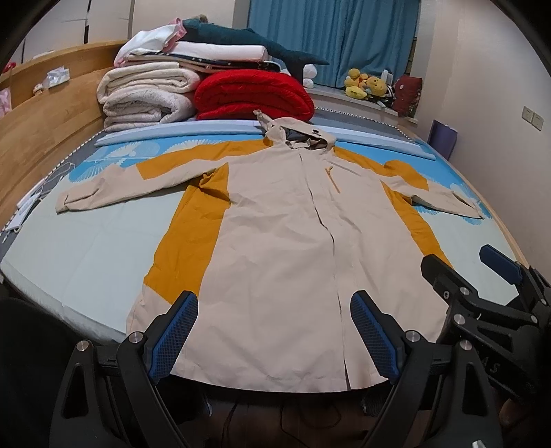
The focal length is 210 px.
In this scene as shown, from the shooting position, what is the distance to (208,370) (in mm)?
221

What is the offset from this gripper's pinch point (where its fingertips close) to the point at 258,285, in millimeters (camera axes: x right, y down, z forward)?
(-24, 41, 181)

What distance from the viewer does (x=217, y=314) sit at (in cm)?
27.4

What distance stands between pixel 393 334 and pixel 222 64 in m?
1.164

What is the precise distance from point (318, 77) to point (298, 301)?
2161 millimetres

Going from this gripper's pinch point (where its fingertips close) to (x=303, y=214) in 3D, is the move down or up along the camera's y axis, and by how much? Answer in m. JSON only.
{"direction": "up", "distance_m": 0.077}

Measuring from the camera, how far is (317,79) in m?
1.665

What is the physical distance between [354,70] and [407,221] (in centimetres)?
148.4

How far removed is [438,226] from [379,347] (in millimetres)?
618

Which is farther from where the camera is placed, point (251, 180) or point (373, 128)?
point (373, 128)

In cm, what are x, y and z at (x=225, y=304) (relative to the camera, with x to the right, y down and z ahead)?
(-7.0, 10.0, 28.7)

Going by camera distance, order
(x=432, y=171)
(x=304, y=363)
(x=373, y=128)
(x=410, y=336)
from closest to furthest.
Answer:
1. (x=410, y=336)
2. (x=304, y=363)
3. (x=432, y=171)
4. (x=373, y=128)

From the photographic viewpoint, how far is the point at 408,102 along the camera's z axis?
1.154 m

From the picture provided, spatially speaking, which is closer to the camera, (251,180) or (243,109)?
(251,180)

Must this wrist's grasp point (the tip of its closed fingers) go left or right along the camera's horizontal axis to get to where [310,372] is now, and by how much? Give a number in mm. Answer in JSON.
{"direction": "right", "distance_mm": 47}

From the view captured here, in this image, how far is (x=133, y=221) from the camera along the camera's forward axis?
1.300 feet

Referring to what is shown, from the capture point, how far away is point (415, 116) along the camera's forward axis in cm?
124.4

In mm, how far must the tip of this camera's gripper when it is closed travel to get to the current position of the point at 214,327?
179

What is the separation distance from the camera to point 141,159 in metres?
0.613

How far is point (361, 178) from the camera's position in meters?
0.612

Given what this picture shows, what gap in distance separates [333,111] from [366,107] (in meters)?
0.271

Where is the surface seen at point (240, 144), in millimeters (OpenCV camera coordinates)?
(-117, -313, 686)

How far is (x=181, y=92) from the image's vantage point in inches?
31.22

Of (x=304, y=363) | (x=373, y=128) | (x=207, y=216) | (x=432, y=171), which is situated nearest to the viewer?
(x=304, y=363)

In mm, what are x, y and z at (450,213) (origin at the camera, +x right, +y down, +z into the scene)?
(623, -73, 560)

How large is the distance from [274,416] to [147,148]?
0.982m
